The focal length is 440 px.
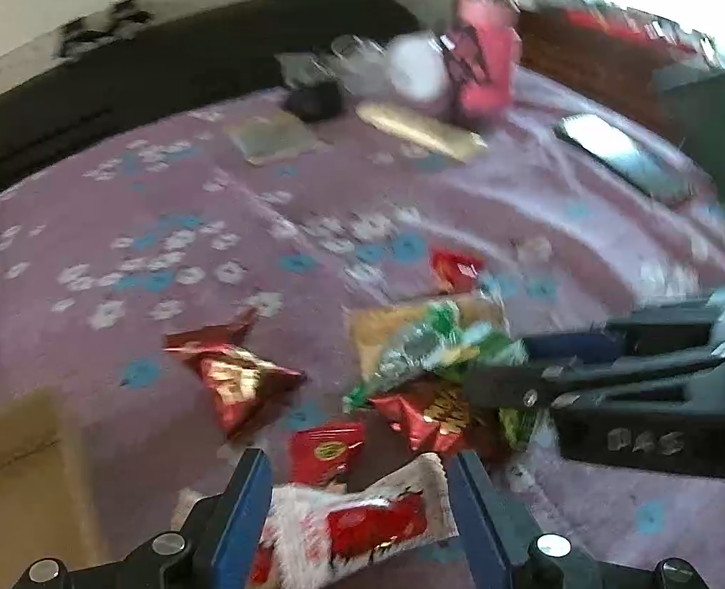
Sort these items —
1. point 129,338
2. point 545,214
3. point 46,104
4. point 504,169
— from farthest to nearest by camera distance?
1. point 46,104
2. point 504,169
3. point 545,214
4. point 129,338

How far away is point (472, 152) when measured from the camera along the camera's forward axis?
0.410m

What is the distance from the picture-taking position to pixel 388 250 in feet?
0.997

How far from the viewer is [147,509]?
0.571 feet

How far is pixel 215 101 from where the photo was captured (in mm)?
1222

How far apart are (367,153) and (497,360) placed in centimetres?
29.6

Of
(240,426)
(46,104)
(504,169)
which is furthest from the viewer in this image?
(46,104)

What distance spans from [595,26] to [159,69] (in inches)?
49.04

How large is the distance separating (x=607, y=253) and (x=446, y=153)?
18.7 centimetres

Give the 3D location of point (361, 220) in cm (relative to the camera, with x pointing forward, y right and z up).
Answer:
(33.1, -0.1, 5.6)

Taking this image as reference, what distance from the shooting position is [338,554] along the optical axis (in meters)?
0.137

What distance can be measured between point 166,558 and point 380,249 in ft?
0.848

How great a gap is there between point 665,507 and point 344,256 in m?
0.249

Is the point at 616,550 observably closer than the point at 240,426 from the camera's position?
Yes

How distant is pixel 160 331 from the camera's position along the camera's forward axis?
0.259m

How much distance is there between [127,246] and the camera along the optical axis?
0.334 meters

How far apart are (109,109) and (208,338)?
4.240 feet

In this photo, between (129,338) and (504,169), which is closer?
(129,338)

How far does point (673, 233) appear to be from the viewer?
31.4 cm

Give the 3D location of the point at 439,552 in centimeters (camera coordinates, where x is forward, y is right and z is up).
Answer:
(15.9, 3.3, -10.7)

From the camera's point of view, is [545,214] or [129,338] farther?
[545,214]

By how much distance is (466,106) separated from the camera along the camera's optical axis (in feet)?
1.625

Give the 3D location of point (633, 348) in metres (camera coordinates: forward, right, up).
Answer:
(0.166, 0.119, -0.021)
